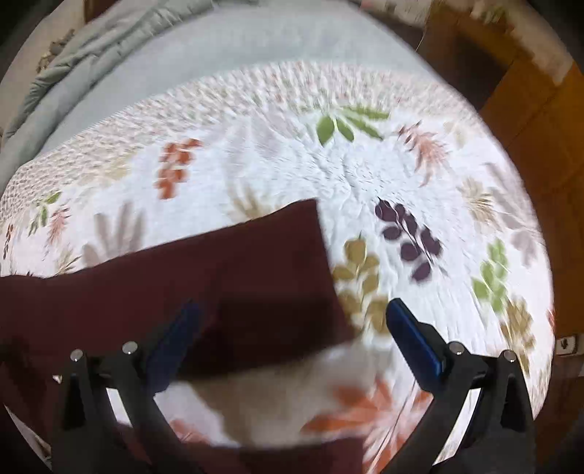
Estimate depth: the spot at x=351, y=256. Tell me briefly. Around 0.190m.
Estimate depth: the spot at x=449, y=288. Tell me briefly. Around 0.177m.
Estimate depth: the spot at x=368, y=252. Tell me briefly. Around 0.191m.
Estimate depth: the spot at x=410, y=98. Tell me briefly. Around 0.281m.
